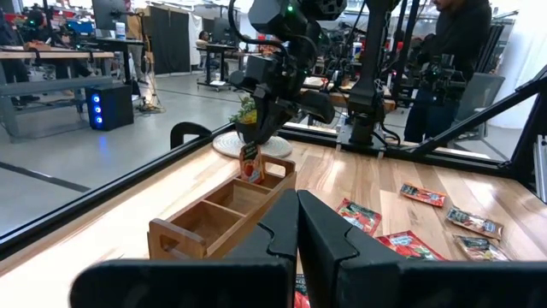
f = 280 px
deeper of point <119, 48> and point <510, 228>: point <119, 48>
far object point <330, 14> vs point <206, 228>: point <330, 14>
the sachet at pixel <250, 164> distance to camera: 17.3in
